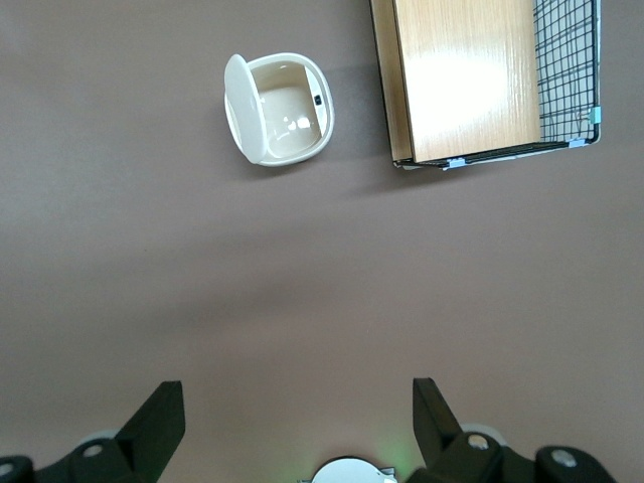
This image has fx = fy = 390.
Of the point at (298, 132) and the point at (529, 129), the point at (298, 132) is lower.
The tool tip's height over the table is 19.9 inches.
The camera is 25.5 inches above the table.
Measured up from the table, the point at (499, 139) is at 6.7 inches.
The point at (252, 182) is 0.0 inches above the table.
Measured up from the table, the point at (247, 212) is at 0.0 inches.
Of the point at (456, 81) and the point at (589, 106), the point at (456, 81) is lower.
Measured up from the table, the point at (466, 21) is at 6.8 inches.
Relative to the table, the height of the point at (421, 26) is 6.8 inches.
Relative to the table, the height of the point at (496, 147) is 6.8 inches.
